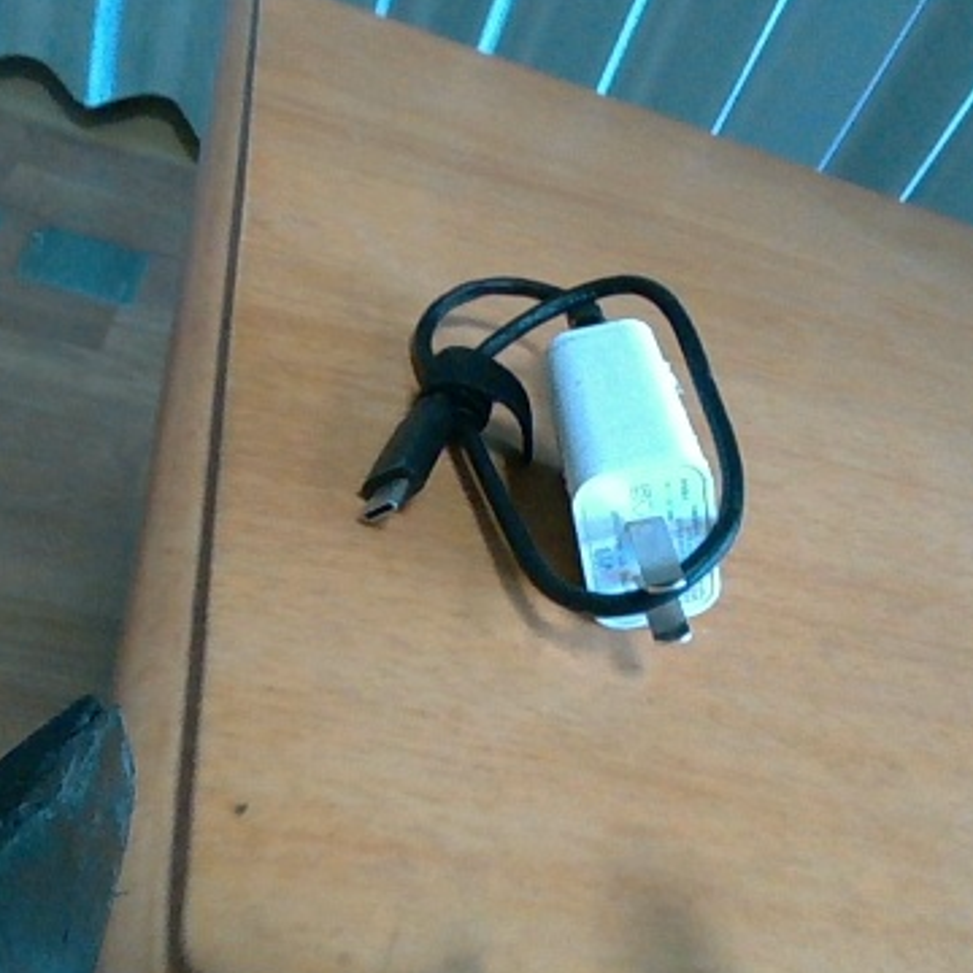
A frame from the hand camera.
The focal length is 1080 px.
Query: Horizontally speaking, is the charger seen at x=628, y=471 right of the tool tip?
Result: yes
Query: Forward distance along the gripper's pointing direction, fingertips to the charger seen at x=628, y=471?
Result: 86 millimetres forward.
